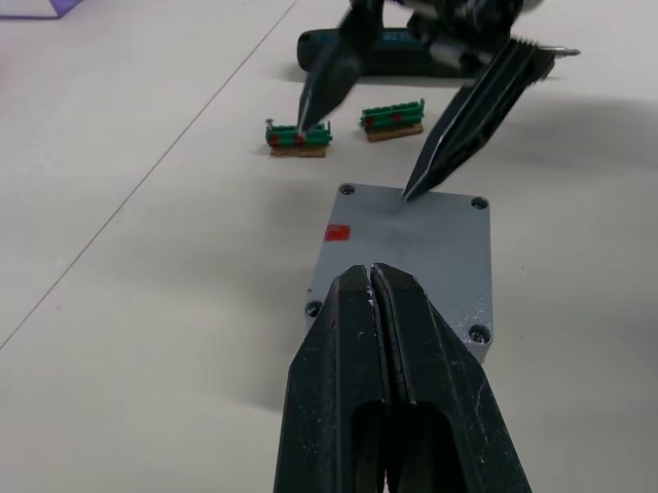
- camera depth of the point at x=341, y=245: 16 cm
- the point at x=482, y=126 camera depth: 16 cm
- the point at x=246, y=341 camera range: 21 cm
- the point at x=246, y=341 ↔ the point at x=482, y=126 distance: 15 cm
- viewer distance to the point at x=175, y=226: 26 cm
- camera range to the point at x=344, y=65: 20 cm
